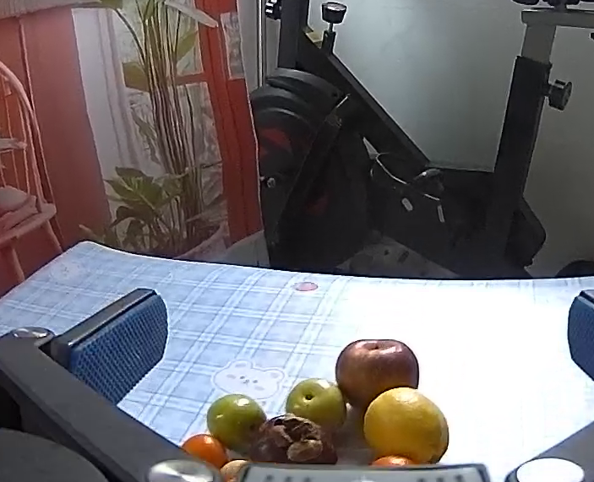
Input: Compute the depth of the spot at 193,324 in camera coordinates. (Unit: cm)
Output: ~66.9 cm
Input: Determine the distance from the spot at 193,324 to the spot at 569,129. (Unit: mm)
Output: ~1070 mm
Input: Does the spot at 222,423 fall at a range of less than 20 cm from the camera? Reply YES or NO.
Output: NO
